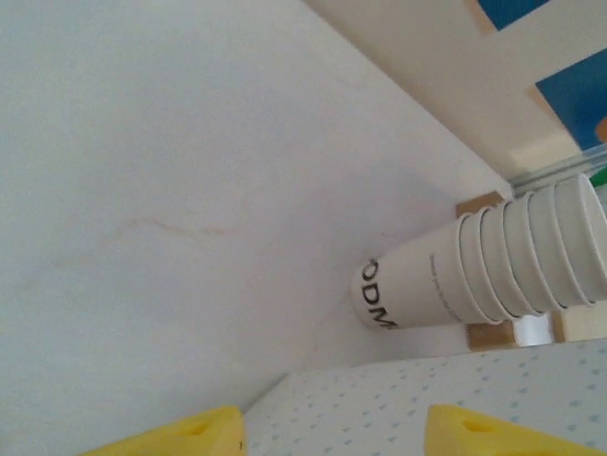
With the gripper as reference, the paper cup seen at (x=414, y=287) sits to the right.
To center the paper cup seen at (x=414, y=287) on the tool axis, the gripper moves 63 mm to the right and 87 mm down.
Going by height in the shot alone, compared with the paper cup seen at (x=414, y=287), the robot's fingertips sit lower.
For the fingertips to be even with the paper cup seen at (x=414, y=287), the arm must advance 224 mm.
